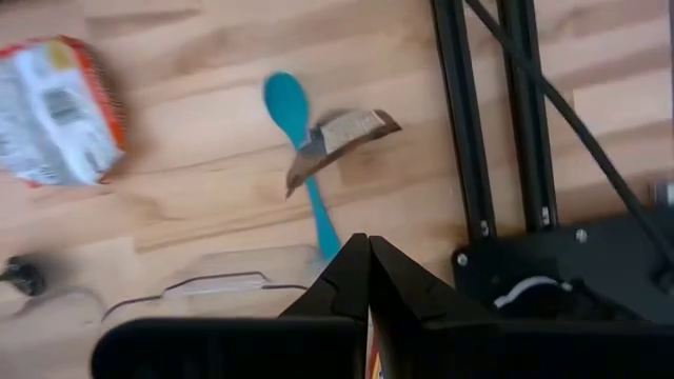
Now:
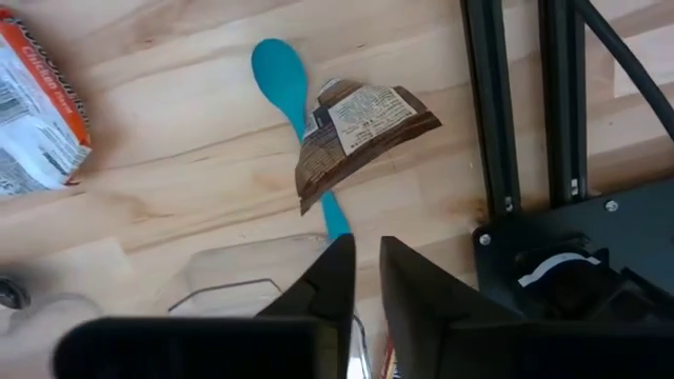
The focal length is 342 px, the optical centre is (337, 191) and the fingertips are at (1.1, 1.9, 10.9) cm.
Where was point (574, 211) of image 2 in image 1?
[547, 237]
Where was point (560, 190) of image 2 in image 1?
[533, 217]
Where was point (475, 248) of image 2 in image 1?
[454, 268]
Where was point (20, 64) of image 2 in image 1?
[82, 81]
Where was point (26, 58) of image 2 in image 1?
[87, 77]
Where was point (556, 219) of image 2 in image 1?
[531, 244]
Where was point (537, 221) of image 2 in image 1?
[512, 245]
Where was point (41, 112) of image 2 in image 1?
[91, 119]
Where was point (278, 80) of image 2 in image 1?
[285, 107]
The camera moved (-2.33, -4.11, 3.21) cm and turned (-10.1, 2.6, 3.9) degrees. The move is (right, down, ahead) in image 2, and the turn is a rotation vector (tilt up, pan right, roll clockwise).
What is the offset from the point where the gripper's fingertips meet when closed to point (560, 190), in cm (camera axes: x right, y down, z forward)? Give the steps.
Match in image 1: (533, 217)
Lens distortion: small
With the camera's turn undone = (533, 217) rotated by (10.1, -2.6, -3.9) degrees = (513, 144)
Parallax in x = 513 - 560 = -47 px
Pixels from centre = 513 - 337 = 176 px
Depth = (focal length · move right - pixels from centre · move ahead) / parallax = (342 · (-2.33) - 176 · 3.21) / (-47) = (-796.86 - 564.96) / (-47) = -1361.82 / (-47) = 29.0 cm
Right of the camera ≈ 19.1 cm
Down from the camera ≈ -0.1 cm
From the fingertips = (right, down, depth) - fingertips = (19.1, -0.1, 29.0) - (1.1, 1.9, 10.9) = (18.0, -2.0, 18.1) cm
Between the fingers? no
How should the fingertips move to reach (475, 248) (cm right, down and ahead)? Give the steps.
Match in image 1: (454, 268)
Lens distortion: small
With the camera's turn undone = (454, 268) rotated by (10.1, -2.6, -3.9) degrees = (437, 199)
Parallax in y = 199 - 248 = -49 px
Pixels from centre = 199 - 191 = 8 px
Depth = (focal length · move down - pixels from centre · move ahead) / parallax = (342 · (-4.11) - 8 · 3.21) / (-49) = (-1405.62 - 25.68) / (-49) = -1431.3 / (-49) = 29.2 cm
Right of the camera = (x - centre x) · depth / focal length = (475 - 337) · 29.2 / 342 = 11.8 cm
Down from the camera = (y - centre y) · depth / focal length = (248 - 191) · 29.2 / 342 = 4.9 cm
From the fingertips = (right, down, depth) - fingertips = (11.8, 4.9, 29.2) - (1.1, 1.9, 10.9) = (10.7, 3.0, 18.3) cm
Between the fingers? no
